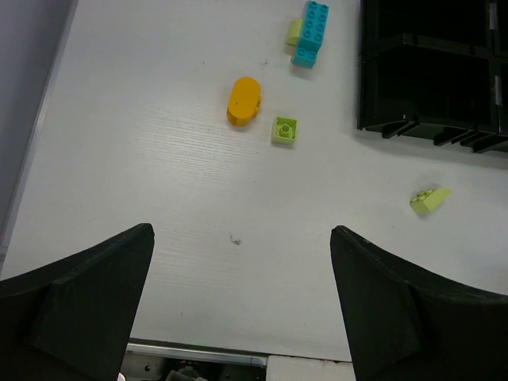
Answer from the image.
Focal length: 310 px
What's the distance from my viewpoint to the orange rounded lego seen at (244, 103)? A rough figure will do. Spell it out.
Forty-two centimetres
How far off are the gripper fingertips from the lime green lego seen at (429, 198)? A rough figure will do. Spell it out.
Thirty-nine centimetres
